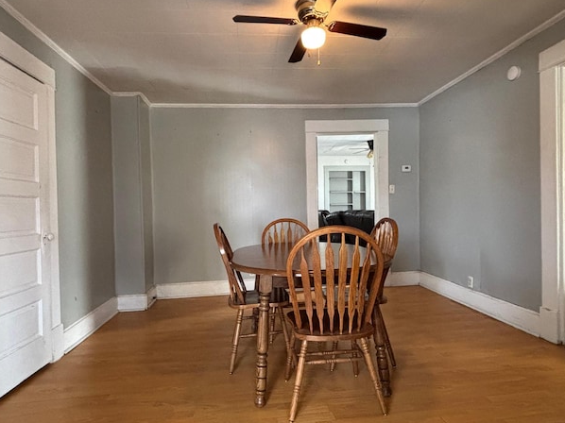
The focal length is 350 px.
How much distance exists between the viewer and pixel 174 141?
396 centimetres

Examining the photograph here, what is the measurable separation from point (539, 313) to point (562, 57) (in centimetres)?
177

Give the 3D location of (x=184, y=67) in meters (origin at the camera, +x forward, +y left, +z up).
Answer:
(2.97, 0.83, 1.22)

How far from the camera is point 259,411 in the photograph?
170cm

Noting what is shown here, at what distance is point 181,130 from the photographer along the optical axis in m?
3.98

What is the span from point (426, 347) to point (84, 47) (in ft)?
10.7

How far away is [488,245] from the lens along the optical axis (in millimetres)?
3057

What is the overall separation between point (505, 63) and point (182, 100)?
10.0 ft

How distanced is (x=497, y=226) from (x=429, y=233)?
109cm

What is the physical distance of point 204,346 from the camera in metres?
2.51

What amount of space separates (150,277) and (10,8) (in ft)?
8.50

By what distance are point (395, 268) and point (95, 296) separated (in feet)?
10.5

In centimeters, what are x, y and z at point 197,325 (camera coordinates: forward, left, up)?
(299, 72, -97)

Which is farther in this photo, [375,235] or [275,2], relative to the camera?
[375,235]

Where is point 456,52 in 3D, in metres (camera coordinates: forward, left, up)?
(2.80, -1.40, 1.28)

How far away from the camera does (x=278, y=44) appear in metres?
2.60

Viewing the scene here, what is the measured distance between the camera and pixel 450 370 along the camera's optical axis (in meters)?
2.06

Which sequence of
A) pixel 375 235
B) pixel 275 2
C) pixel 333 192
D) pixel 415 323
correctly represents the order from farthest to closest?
pixel 333 192 → pixel 415 323 → pixel 375 235 → pixel 275 2

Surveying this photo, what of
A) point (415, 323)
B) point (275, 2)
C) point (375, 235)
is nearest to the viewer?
point (275, 2)

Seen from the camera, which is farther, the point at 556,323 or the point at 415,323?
the point at 415,323

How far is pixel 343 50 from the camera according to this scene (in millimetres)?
2707

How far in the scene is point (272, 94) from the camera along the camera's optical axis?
3714 mm

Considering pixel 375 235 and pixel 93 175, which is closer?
pixel 375 235
